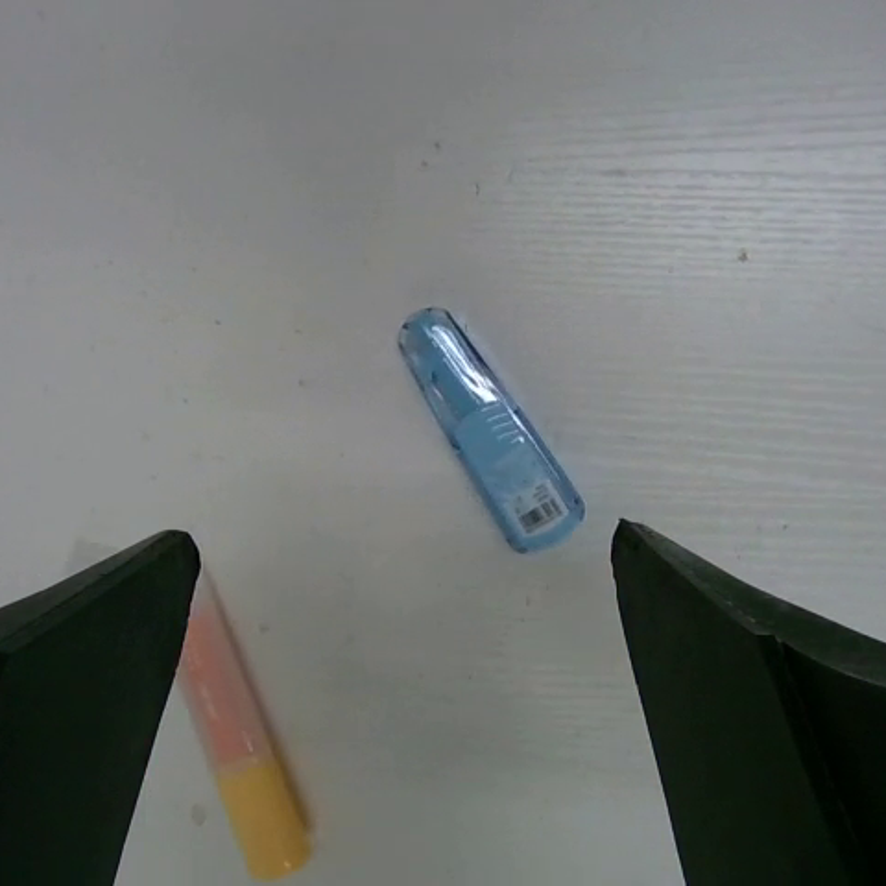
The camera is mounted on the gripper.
Placing cropped thumbnails of the orange marker at pixel (244, 757) and the blue marker at pixel (490, 429) side by side in their original left-to-right order, which would be at the right end, the blue marker at pixel (490, 429) or the orange marker at pixel (244, 757)? the blue marker
If every pixel's x is replaced by the image width minus x, which side of the orange marker at pixel (244, 757) does the blue marker at pixel (490, 429) land on, right or left? left
Scrolling through this picture from its lower end, which of the orange marker at pixel (244, 757) or the blue marker at pixel (490, 429) do you come across first? the orange marker
